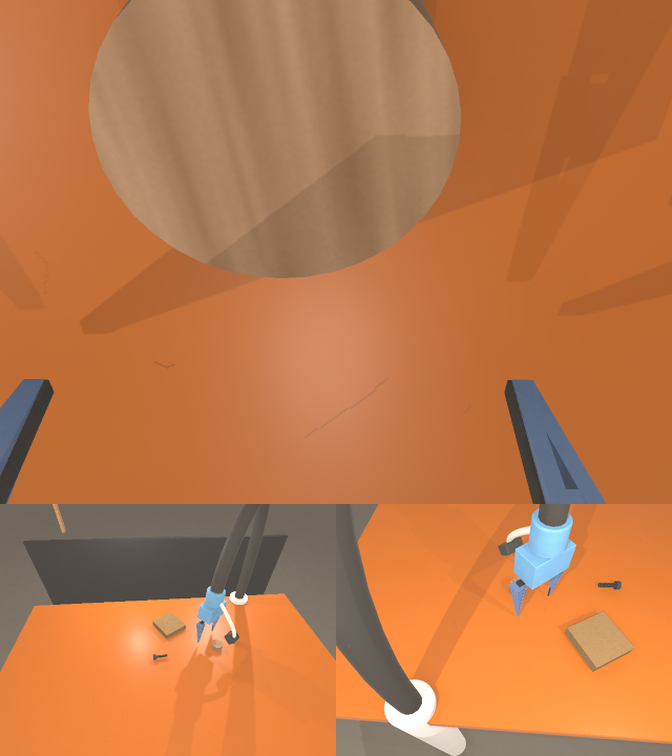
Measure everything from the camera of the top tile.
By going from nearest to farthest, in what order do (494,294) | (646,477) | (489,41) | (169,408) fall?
(489,41), (494,294), (169,408), (646,477)

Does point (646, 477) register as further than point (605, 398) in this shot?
Yes

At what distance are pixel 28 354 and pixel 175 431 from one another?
4.0 cm

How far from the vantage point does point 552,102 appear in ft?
0.338

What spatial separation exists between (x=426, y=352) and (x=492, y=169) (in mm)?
49

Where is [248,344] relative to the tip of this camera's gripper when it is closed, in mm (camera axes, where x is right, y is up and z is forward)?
(-8, 7, 11)

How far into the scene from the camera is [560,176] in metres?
0.112

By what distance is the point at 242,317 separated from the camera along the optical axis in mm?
132

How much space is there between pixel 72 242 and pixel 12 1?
0.145 ft

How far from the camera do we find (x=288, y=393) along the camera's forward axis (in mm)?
149

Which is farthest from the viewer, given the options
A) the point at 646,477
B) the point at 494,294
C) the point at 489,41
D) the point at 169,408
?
the point at 646,477

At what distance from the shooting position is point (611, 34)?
0.315ft

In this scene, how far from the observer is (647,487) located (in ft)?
0.600

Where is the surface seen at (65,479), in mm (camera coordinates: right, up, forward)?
(-73, -61, 168)

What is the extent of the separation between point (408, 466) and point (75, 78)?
128mm

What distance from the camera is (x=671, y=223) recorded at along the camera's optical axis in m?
0.120

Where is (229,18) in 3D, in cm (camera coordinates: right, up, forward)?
(-1.2, 2.6, 6.8)

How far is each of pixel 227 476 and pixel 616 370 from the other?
104 millimetres

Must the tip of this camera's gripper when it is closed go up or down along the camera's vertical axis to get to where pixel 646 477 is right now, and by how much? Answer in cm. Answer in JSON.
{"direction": "down", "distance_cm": 3.8}

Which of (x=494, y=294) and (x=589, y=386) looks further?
(x=589, y=386)

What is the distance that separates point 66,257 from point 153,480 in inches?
3.14

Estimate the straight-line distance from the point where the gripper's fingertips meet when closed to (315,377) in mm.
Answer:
20

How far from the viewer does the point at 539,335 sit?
0.456ft

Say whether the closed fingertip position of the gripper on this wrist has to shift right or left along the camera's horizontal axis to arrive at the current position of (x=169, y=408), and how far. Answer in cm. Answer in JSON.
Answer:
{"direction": "left", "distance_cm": 2.9}

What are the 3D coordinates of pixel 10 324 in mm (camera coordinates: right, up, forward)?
(-68, -15, 131)

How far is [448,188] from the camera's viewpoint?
11.3 centimetres
